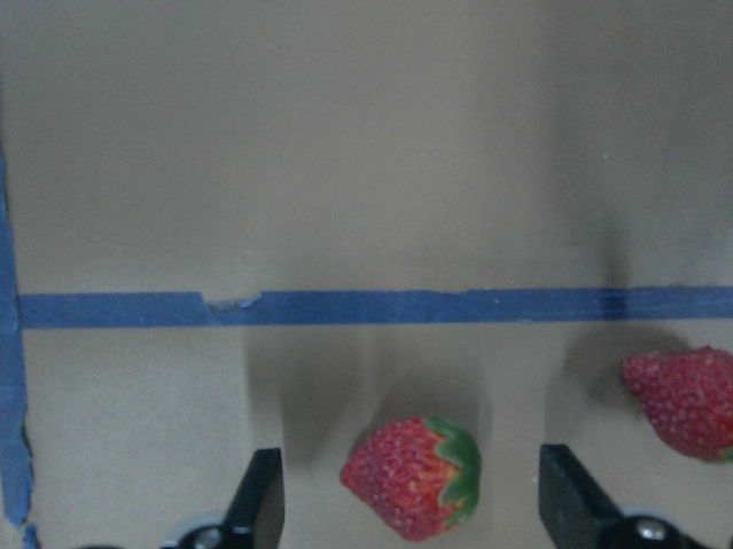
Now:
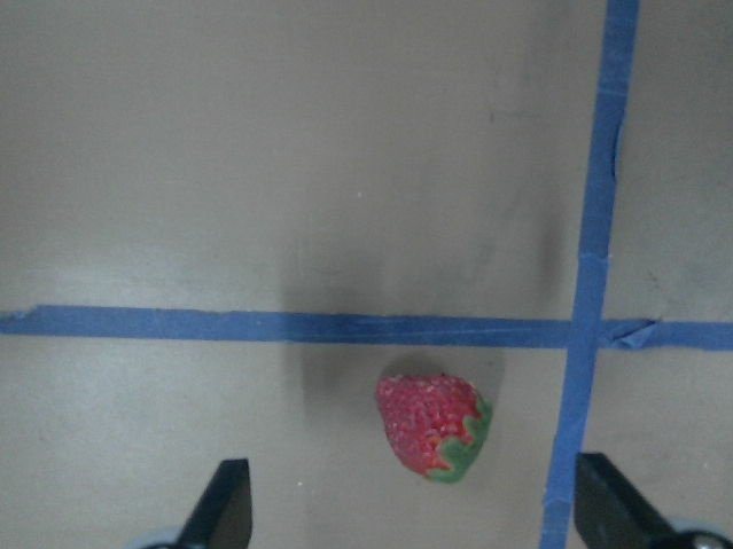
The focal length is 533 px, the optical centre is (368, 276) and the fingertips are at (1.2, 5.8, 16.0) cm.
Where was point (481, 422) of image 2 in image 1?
out of view
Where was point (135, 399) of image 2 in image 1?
[365, 390]
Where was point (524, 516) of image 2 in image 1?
out of view
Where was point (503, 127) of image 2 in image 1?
out of view
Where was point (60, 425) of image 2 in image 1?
[284, 419]
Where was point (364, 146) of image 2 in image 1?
[609, 101]
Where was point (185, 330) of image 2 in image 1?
[418, 313]
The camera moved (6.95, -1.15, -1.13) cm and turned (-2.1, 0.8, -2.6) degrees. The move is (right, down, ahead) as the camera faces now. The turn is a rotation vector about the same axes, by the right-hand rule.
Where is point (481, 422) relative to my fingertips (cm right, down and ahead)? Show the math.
Match in image 1: out of view, so can't triangulate
Depth by eye ≈ 15.3 cm
Right of the camera = (x - centre x) × depth / focal length = (481 - 368) × 15.3 / 533 = 3.2 cm
Down from the camera = (y - centre y) × depth / focal length = (422 - 276) × 15.3 / 533 = 4.2 cm
From the fingertips = (right, down, depth) - fingertips = (3.2, 4.2, 15.3) - (1.2, 5.8, 16.0) = (2.0, -1.6, -0.7) cm
Between the fingers? maybe
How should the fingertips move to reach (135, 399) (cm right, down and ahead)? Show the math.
Match in image 1: (365, 390)
Lens distortion: small
Corrected for the turn = (365, 390) rotated by (2.1, -0.8, 2.6) degrees = (353, 369)
Parallax in x = 353 - 135 = 218 px
Pixels from centre = 353 - 368 = -15 px
Depth = (focal length × move right - pixels from centre × move ahead) / parallax = (533 × 6.95 - (-15) × (-1.13)) / 218 = (3704.35 - 16.95) / 218 = 3687.4 / 218 = 16.9 cm
Right of the camera = (x - centre x) × depth / focal length = (135 - 368) × 16.9 / 533 = -7.4 cm
Down from the camera = (y - centre y) × depth / focal length = (399 - 276) × 16.9 / 533 = 3.9 cm
From the fingertips = (right, down, depth) - fingertips = (-7.4, 3.9, 16.9) - (1.2, 5.8, 16.0) = (-8.6, -1.9, 0.9) cm
Between the fingers? no
